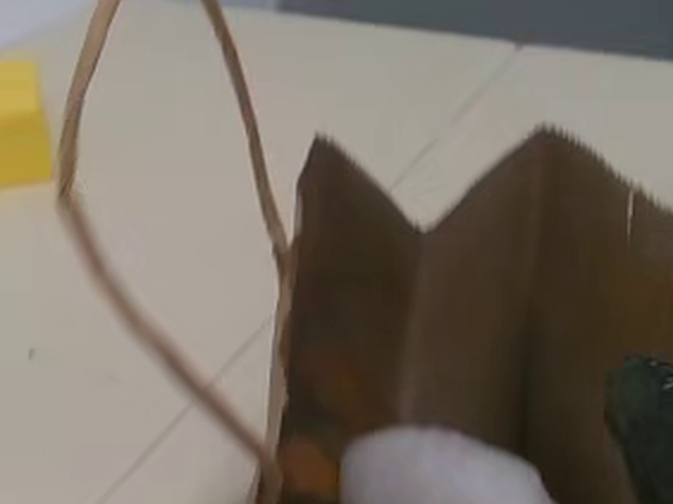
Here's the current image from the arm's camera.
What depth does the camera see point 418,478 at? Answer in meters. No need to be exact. 0.25 m
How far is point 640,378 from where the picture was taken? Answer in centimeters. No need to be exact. 10 cm
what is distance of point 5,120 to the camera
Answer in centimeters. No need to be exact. 53 cm
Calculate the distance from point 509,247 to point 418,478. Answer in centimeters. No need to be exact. 7 cm
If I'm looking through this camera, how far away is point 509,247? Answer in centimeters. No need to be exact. 27 cm
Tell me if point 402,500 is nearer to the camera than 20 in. Yes
